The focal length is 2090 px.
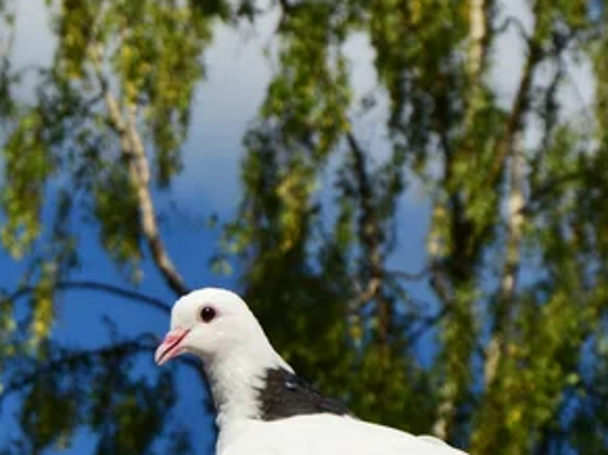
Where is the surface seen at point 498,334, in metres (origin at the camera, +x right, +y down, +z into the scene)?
(1.24, 0.69, 13.39)

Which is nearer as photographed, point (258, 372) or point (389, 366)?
point (258, 372)

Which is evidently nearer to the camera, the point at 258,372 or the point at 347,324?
the point at 258,372

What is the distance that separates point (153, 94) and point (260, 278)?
1510 millimetres

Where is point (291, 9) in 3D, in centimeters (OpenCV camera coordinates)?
(-9, -149, 1430)

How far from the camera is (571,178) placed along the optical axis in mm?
13976

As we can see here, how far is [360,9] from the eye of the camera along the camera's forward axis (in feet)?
45.3

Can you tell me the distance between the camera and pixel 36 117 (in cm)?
1458

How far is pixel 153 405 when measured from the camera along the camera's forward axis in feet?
48.4

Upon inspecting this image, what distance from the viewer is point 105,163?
48.8 feet

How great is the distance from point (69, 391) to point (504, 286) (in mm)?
3198

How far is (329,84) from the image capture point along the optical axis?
1375cm

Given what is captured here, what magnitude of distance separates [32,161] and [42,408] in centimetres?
176

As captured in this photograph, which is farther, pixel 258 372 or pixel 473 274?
pixel 473 274

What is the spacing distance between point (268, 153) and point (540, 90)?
205 centimetres

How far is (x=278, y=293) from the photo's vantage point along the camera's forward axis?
13676mm

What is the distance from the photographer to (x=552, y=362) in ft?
42.2

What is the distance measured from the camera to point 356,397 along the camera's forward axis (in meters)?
13.2

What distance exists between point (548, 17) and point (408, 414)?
118 inches

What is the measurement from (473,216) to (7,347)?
360cm

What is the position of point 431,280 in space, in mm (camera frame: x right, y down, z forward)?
(871, 364, 14282)
